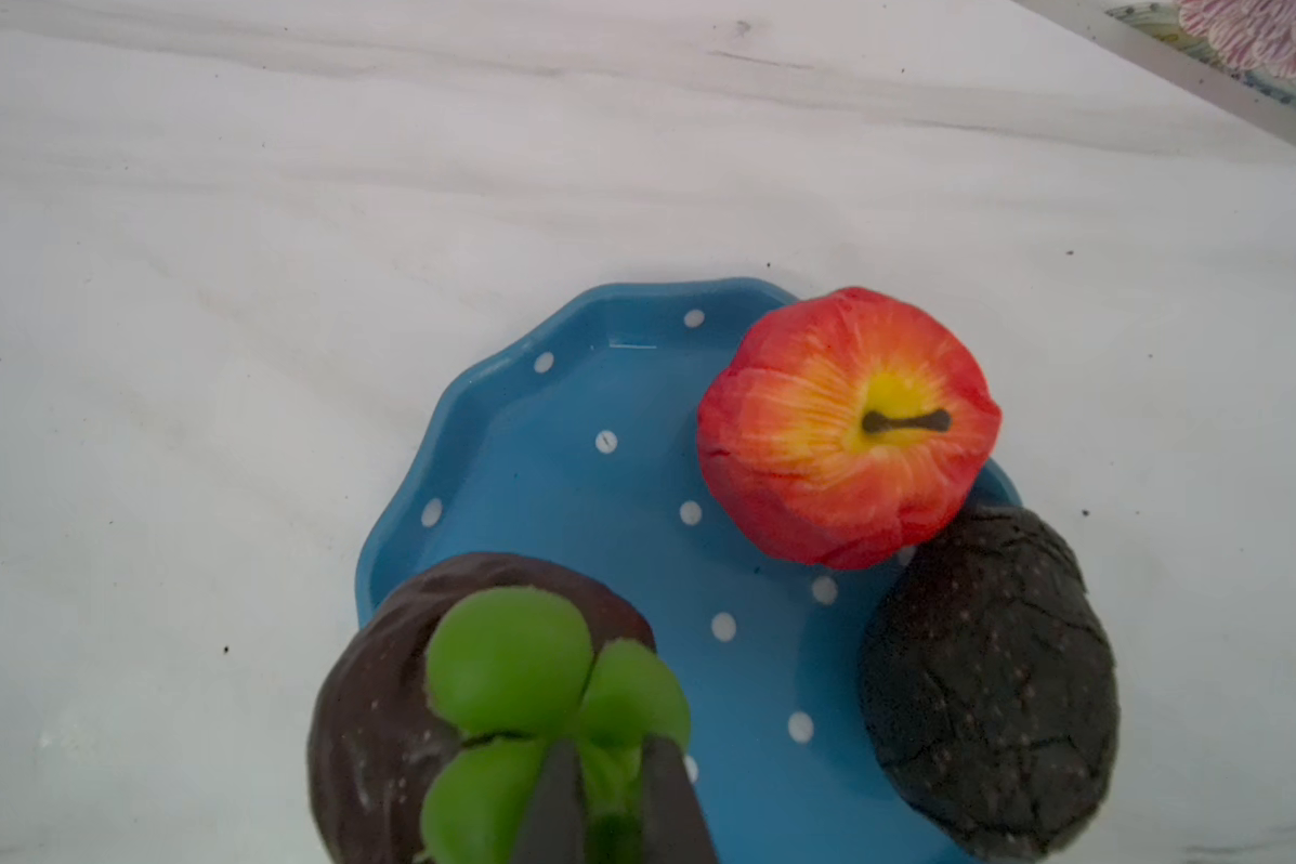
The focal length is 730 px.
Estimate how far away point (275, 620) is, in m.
0.212
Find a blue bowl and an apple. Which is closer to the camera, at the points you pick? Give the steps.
Blue bowl: pixel (557, 460), depth ≈ 22.1 cm
Apple: pixel (845, 416), depth ≈ 16.6 cm
Depths: 16.6 < 22.1
Closer: apple
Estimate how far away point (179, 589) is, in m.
0.212
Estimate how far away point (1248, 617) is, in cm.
24.0
